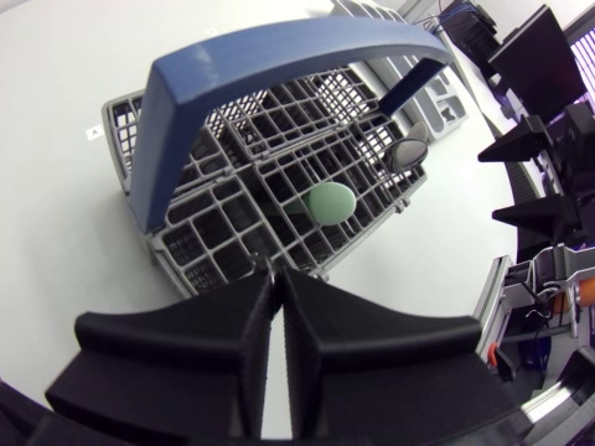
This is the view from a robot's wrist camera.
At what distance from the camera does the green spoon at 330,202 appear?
about 15.2 cm
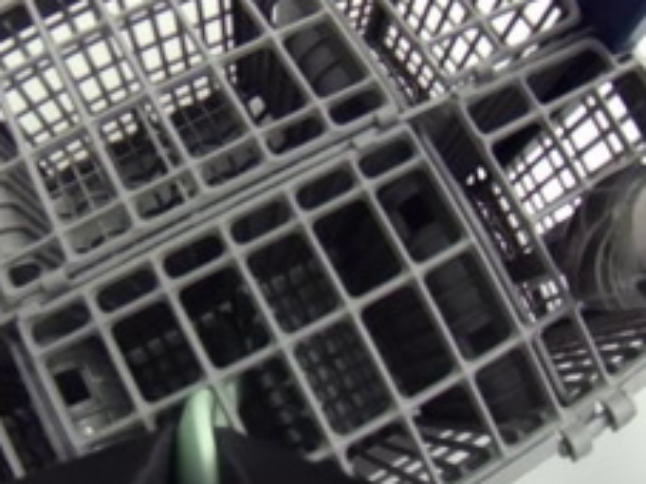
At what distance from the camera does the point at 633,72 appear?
about 14.4 cm
